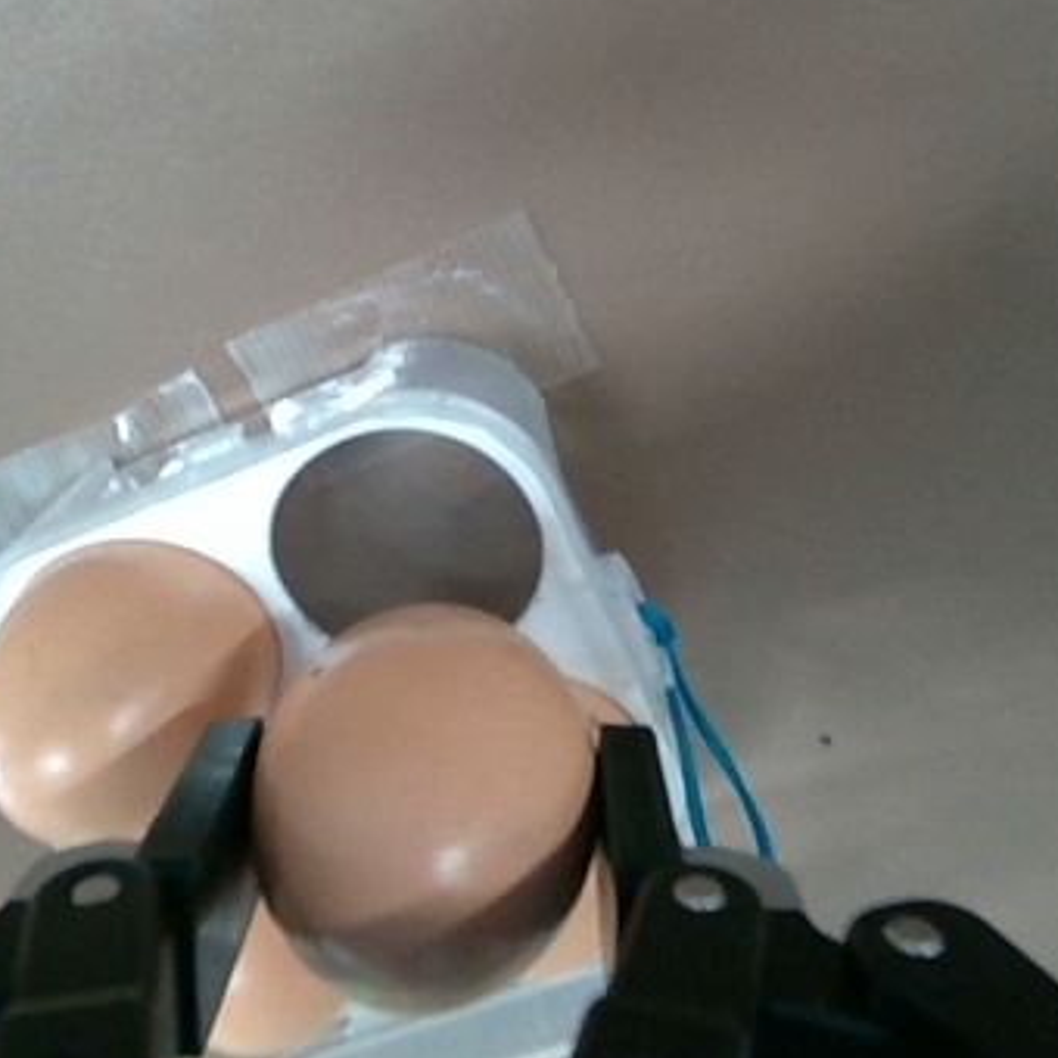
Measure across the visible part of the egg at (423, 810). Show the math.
True size ≈ 4.7 cm
Edge pixels: (423, 605), (423, 1009)
Size in pixels = 1009 - 605 = 404 px
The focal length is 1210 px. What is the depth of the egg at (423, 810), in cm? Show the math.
Distance = focal length × true size / size in pixels = 1210 × 4.7 / 404 = 14.1 cm
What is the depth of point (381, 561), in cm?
20.1
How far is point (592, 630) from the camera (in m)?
0.19
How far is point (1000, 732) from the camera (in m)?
0.23
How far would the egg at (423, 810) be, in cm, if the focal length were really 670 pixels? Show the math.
Distance = focal length × true size / size in pixels = 670 × 4.7 / 404 = 7.8 cm
